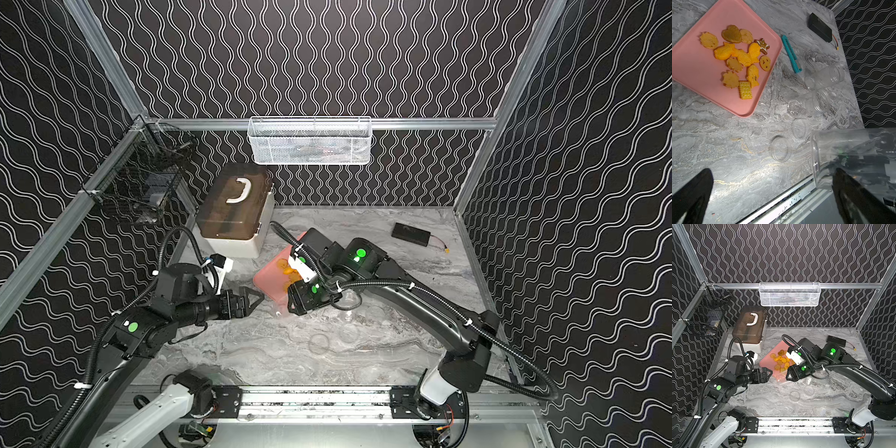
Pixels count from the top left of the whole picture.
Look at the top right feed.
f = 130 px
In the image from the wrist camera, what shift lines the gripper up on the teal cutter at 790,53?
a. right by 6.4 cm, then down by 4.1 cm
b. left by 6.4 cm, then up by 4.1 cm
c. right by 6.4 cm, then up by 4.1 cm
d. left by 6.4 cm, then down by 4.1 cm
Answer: c.
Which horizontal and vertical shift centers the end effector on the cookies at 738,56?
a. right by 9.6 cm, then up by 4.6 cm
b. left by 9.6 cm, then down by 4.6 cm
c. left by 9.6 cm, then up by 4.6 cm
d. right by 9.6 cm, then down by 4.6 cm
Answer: c.
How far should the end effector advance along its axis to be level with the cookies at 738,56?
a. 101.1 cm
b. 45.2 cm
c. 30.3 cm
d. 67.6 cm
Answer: c.
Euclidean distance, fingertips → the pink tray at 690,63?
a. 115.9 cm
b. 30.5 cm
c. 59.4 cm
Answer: b.
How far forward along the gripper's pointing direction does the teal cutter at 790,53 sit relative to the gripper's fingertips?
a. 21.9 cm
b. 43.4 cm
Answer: b.
